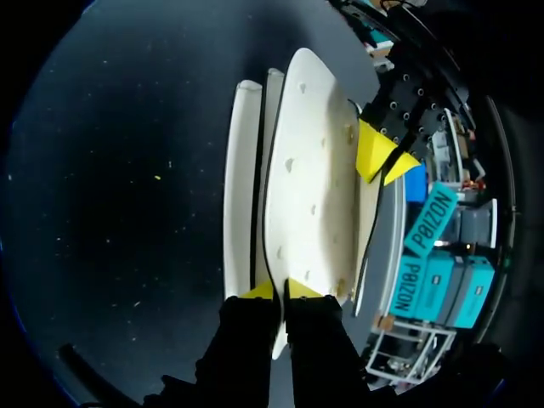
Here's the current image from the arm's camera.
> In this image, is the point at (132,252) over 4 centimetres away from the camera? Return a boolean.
true
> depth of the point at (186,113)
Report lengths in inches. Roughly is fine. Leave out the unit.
4
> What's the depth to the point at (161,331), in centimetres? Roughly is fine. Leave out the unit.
8
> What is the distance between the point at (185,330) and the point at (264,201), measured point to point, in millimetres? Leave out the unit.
103
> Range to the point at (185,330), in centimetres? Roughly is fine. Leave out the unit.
9
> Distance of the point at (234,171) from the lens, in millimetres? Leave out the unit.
119
